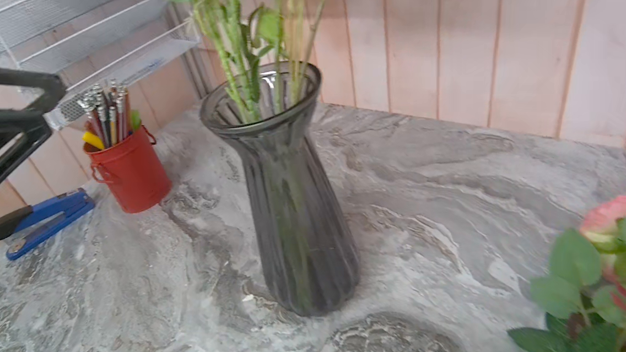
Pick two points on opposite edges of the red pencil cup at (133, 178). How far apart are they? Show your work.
True size ≈ 11.1 cm
Edges: (117, 144), (148, 208)
Size in the image = sqrt((148 - 117)^2 + (208 - 144)^2) = 71 px
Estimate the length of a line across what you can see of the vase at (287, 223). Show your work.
True size ≈ 21.1 cm
Edges: (258, 83), (306, 315)
Size in the image = sqrt((306 - 258)^2 + (315 - 83)^2) = 237 px
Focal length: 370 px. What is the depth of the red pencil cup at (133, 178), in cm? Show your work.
Depth = focal length * true size / size in the image = 370 * 11.1 / 71 = 57.8 cm
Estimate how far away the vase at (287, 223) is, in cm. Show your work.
Depth = focal length * true size / size in the image = 370 * 21.1 / 237 = 32.9 cm
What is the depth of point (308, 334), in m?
0.36
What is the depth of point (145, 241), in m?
0.55
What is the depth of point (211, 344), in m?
0.39
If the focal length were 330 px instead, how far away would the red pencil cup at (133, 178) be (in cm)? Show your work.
Depth = focal length * true size / size in the image = 330 * 11.1 / 71 = 51.6 cm
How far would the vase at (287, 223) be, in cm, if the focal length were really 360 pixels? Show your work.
Depth = focal length * true size / size in the image = 360 * 21.1 / 237 = 32.1 cm
